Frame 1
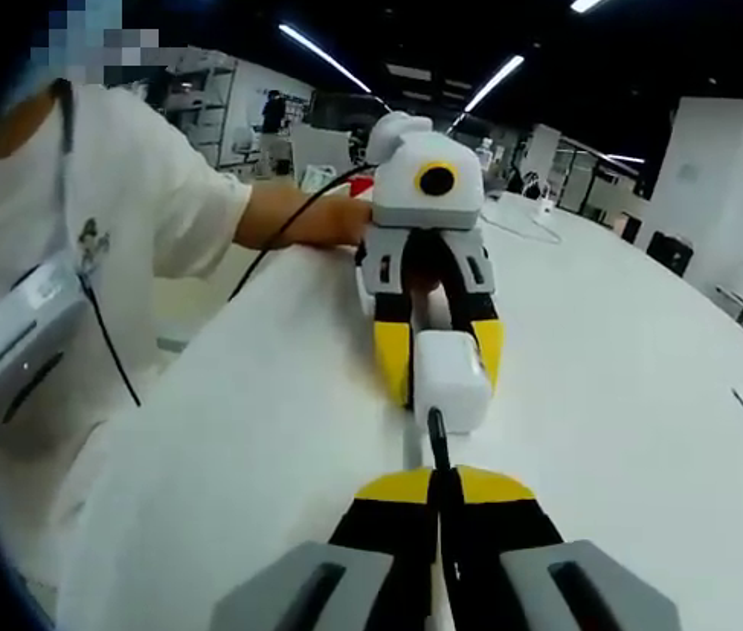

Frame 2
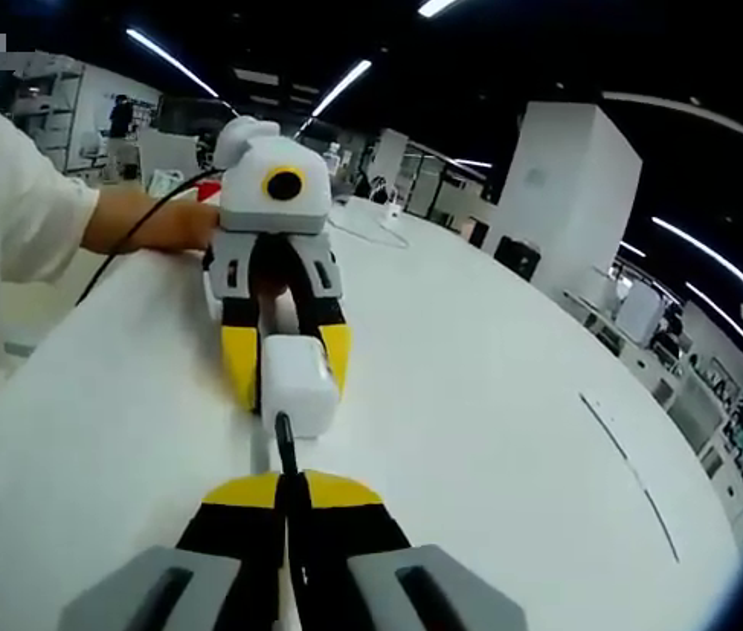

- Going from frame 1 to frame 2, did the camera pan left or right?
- Right.
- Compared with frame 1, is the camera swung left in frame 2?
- No.
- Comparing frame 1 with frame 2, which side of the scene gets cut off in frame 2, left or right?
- Left.
